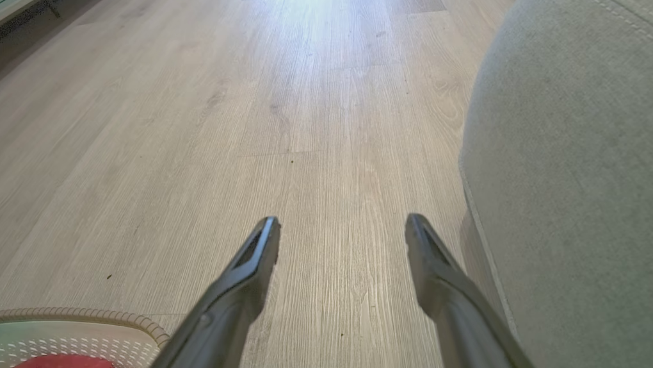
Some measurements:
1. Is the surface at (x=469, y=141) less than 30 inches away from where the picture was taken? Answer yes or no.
Yes
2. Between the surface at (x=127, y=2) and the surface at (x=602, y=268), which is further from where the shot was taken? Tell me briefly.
The more distant is the surface at (x=127, y=2).
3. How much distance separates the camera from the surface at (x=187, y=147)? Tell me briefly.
About 27.7 inches.
